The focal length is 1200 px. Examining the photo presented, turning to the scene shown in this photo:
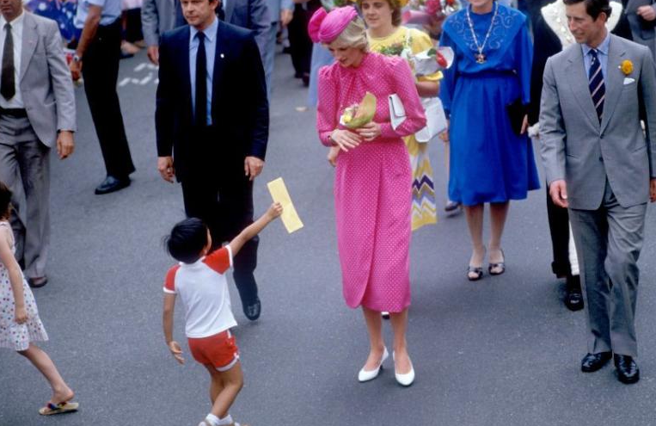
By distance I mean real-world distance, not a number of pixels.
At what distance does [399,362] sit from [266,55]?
485 centimetres

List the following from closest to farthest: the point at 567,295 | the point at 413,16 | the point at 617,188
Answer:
the point at 617,188
the point at 567,295
the point at 413,16

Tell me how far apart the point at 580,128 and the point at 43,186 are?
14.1ft

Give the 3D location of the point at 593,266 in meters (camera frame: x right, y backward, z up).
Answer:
(1.49, -6.72, -0.30)

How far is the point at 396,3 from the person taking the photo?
313 inches

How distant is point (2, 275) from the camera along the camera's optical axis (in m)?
6.79

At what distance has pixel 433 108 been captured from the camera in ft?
28.6

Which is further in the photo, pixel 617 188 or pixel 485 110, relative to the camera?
pixel 485 110

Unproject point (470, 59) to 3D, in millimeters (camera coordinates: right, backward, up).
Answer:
(971, -8143, 1041)

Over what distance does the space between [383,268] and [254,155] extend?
48.9 inches

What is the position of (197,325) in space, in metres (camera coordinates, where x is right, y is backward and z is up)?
(-0.66, -6.10, -0.57)

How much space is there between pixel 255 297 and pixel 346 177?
1.40 meters

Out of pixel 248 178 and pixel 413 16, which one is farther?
pixel 413 16

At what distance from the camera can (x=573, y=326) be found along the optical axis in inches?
292

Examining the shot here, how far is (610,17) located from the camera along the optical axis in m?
7.27

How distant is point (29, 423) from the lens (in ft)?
22.4

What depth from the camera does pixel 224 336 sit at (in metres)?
6.13

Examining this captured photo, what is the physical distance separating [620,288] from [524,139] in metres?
2.08

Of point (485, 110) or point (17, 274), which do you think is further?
point (485, 110)

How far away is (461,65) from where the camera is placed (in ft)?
27.0

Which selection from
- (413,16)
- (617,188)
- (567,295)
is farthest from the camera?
(413,16)

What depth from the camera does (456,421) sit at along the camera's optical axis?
6373mm

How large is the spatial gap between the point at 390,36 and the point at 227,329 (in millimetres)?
2838
